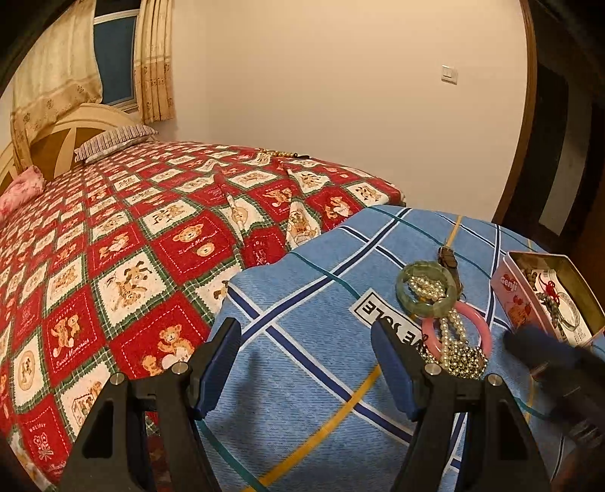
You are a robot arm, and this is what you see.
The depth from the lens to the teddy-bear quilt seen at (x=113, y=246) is 0.233 m.
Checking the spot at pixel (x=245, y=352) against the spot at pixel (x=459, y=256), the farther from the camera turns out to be the spot at pixel (x=459, y=256).
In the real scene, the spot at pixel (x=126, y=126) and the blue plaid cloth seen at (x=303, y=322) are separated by 1.801 m, point to point.
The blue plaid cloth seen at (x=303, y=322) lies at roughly 0.159 m from the camera.
